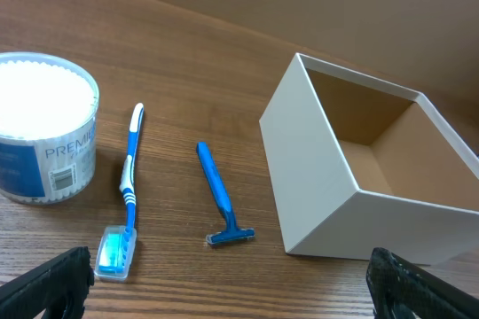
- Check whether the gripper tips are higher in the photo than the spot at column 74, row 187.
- No.
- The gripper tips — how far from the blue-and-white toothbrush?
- About 14.3 cm.
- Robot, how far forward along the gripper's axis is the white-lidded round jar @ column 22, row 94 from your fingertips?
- About 11.4 cm.
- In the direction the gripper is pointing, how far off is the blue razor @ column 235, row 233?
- About 12.7 cm.
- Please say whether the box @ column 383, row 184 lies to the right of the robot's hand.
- Yes.
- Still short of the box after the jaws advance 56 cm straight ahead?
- No.
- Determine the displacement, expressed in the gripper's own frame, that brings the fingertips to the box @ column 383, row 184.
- 20.6 cm right, then 12.7 cm down, then 26.2 cm forward.
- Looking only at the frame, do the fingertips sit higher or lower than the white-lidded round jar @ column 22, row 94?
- Lower.
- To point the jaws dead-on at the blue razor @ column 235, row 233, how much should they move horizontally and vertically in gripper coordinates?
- 0.4 cm right, then 9.6 cm down.
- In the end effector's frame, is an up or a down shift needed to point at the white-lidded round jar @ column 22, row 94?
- Up.
